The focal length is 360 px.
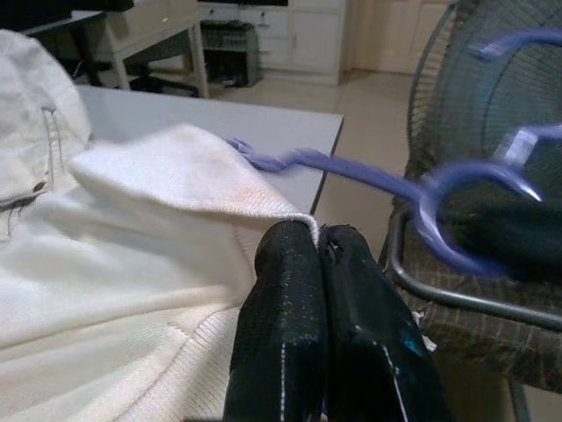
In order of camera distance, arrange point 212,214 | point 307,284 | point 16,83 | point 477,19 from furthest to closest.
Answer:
point 477,19, point 16,83, point 212,214, point 307,284

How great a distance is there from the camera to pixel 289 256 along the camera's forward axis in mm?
73

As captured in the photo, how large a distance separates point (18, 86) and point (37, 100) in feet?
0.060

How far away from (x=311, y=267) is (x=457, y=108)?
0.489 meters

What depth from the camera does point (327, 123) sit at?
44.0 centimetres

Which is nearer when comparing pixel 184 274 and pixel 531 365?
pixel 184 274

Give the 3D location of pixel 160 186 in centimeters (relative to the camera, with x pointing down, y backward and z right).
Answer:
(-0.8, -12.1, -4.3)

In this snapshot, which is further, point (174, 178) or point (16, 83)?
point (16, 83)

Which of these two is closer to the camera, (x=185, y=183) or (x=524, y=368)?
(x=185, y=183)

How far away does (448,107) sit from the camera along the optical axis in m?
0.483

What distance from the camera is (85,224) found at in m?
0.148

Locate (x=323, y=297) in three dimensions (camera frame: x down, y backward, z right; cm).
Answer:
(1.6, -6.8, 0.8)

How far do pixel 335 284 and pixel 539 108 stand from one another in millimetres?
505

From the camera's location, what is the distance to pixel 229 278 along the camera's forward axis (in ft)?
0.381

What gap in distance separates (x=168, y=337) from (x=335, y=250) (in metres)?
0.069

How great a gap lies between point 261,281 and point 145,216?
0.074m

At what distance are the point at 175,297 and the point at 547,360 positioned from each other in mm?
626

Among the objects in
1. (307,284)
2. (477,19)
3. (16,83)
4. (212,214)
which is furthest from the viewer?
(477,19)

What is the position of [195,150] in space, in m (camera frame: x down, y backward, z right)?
(-0.023, -0.135, -0.034)

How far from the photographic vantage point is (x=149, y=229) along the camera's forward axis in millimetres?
130

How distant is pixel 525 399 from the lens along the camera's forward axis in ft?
2.617

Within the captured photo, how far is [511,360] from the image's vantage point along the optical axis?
544 mm

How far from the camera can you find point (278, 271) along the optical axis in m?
0.069
